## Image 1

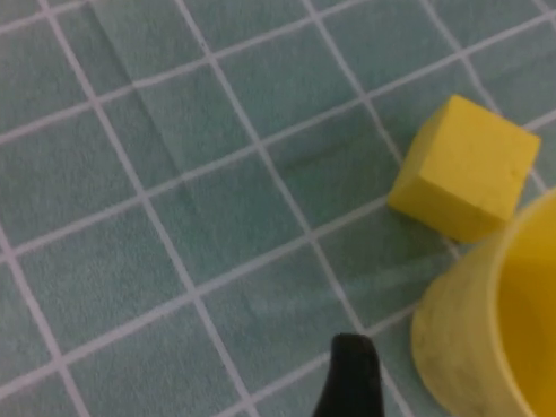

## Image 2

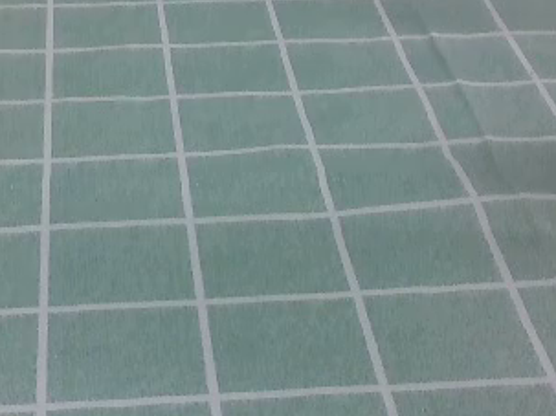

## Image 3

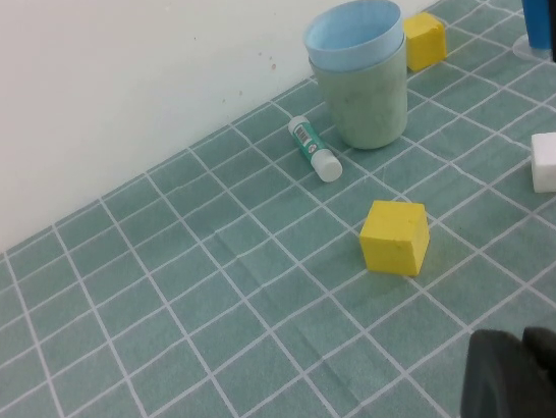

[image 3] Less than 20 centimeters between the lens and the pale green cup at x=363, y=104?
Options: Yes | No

No

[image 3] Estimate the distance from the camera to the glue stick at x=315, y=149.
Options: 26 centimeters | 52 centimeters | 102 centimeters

52 centimeters

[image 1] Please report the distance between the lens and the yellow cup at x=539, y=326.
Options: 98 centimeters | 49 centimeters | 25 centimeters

25 centimeters

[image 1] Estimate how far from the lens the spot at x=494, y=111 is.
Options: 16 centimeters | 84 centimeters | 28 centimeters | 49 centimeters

28 centimeters

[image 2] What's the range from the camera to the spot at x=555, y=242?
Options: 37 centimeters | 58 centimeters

37 centimeters

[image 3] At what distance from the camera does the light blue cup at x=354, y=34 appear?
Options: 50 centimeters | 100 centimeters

50 centimeters

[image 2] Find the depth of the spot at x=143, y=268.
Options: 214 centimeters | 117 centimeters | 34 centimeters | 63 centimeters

34 centimeters

